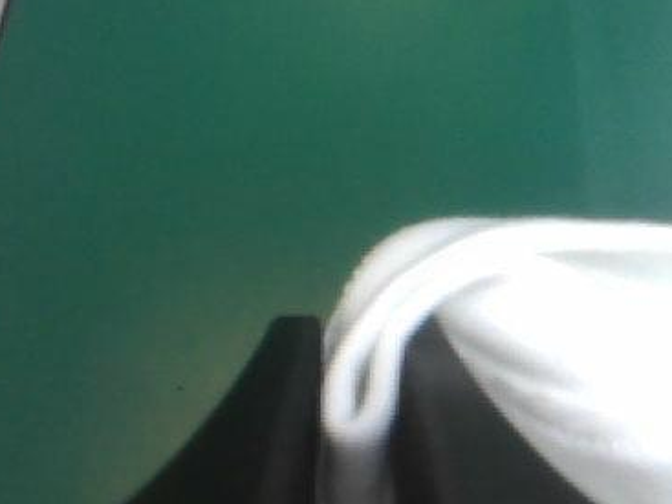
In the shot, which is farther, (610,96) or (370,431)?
(610,96)

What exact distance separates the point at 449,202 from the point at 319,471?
0.411 ft

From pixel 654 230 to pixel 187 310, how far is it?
0.386 ft

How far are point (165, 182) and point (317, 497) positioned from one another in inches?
5.97

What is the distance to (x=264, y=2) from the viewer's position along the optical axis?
0.793ft

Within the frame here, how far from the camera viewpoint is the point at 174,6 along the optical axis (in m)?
0.250

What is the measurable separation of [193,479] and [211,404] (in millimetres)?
156

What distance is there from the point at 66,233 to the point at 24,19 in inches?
2.64

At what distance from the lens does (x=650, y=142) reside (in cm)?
20.7

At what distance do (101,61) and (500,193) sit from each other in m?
0.120

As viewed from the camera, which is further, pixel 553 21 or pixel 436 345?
pixel 553 21

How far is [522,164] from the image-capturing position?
0.708 feet

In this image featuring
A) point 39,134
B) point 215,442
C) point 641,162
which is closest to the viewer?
point 215,442

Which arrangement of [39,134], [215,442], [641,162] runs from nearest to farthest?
[215,442] < [641,162] < [39,134]

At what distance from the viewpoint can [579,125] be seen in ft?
0.697

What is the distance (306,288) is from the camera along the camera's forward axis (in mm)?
230

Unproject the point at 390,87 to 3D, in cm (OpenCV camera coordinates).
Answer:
(1.4, -4.2, 22.8)

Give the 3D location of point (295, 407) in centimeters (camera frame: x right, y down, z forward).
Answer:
(-0.4, 1.6, 9.4)

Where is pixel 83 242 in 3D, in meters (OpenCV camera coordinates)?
(-0.069, -0.003, 0.251)

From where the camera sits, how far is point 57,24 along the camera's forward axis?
0.856ft

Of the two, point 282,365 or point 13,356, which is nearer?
point 282,365

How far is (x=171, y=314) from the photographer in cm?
24.1

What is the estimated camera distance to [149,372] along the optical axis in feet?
0.792
